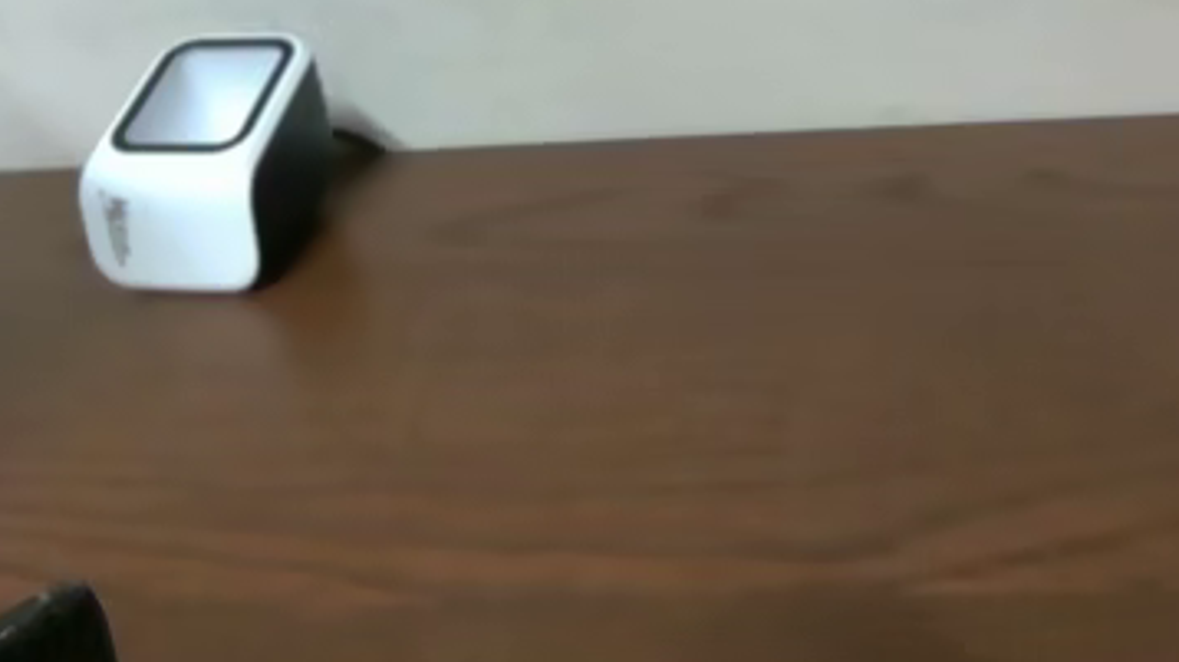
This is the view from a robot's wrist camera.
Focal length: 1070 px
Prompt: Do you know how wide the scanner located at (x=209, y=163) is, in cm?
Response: approx. 11.6 cm

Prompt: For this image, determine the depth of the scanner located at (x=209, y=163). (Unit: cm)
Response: approx. 45.9 cm

